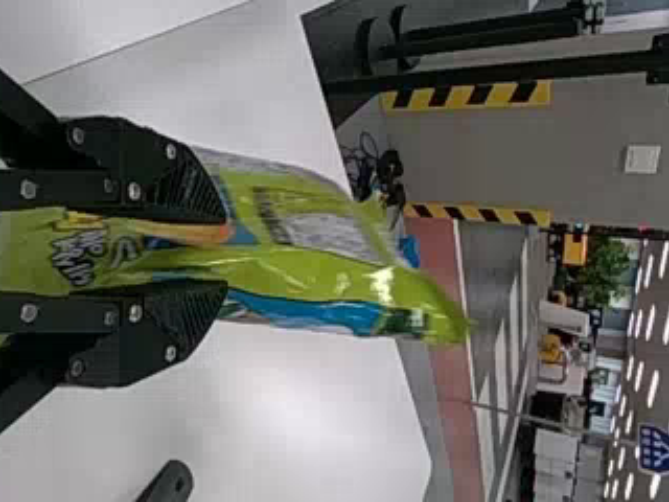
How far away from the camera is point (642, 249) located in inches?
353.15

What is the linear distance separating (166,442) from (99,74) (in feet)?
1.009

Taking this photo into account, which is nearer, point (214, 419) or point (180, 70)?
point (180, 70)

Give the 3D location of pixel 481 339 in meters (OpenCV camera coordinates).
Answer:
(1.545, 0.931, 4.651)

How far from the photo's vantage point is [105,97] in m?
0.316

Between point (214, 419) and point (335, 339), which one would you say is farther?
point (335, 339)

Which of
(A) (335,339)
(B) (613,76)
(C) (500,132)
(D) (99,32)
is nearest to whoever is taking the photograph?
(D) (99,32)

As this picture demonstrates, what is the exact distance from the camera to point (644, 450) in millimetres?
3628

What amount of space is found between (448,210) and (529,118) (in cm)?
62.4

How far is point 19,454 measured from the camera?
0.314 metres

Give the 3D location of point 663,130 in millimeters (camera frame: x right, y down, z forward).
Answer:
(1346, -493, 1745)

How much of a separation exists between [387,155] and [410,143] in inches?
5.83

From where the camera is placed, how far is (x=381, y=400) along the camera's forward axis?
80.9 centimetres

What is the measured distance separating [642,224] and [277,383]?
2.044m

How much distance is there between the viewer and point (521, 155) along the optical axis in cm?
207.9

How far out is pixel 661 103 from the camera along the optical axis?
5.610 ft

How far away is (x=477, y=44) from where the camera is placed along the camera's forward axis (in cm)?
187.7

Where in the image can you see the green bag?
(327, 268)
